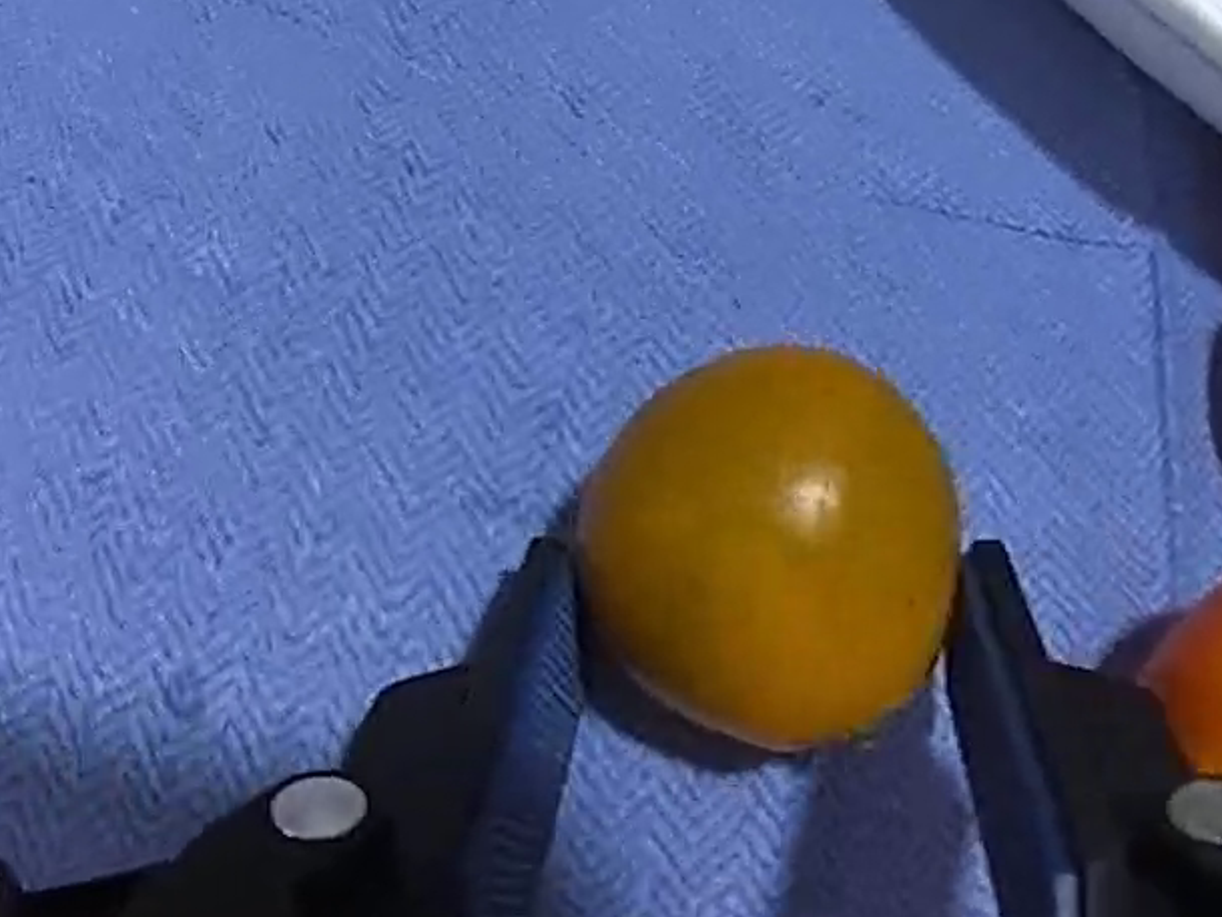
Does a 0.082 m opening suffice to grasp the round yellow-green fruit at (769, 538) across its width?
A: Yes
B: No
A

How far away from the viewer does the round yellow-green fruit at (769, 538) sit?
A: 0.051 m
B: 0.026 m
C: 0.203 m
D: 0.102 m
D

